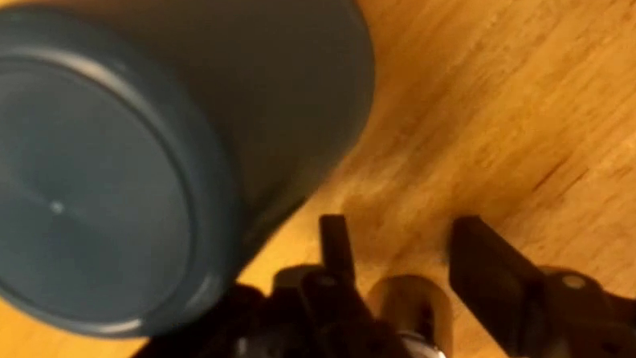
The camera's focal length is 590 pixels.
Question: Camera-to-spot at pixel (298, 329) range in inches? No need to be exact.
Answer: ~5 inches

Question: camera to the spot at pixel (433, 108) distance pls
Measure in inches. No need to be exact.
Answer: ~6 inches

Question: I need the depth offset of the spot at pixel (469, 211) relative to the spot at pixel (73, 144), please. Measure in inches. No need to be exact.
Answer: ~3 inches

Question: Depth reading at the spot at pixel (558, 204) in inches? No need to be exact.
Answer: ~6 inches

